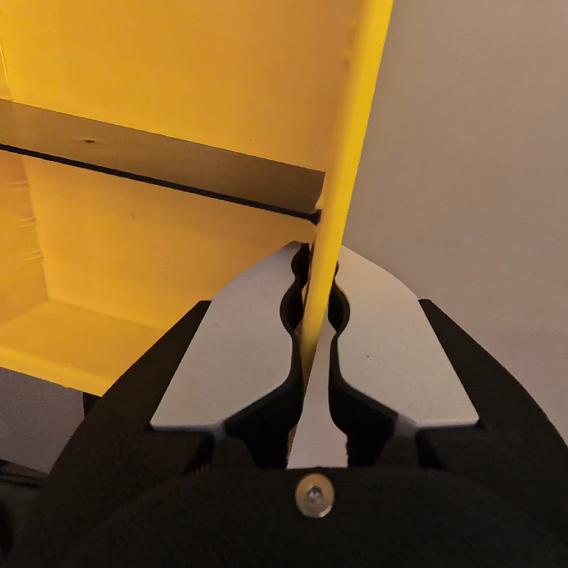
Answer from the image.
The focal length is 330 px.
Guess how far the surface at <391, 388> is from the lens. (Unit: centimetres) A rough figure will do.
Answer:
7 centimetres
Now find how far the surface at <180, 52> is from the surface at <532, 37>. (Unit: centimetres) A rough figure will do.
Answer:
15 centimetres
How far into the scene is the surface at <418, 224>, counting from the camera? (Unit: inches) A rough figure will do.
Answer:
7 inches
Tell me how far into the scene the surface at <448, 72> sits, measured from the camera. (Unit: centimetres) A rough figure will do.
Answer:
13 centimetres
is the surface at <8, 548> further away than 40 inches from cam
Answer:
no
